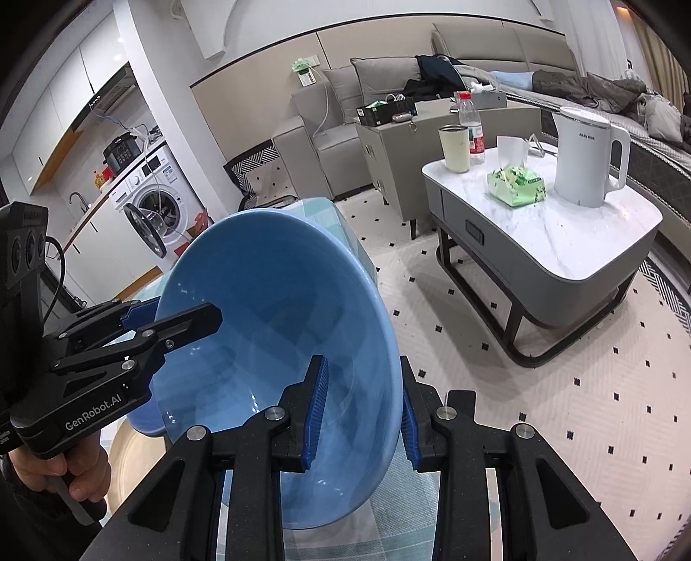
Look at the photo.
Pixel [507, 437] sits 6.8 centimetres from the camera.
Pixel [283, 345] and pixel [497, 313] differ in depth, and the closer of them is pixel [283, 345].
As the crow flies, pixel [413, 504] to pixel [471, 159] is 81.6 centimetres.
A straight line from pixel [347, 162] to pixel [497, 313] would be 110.6 centimetres long.
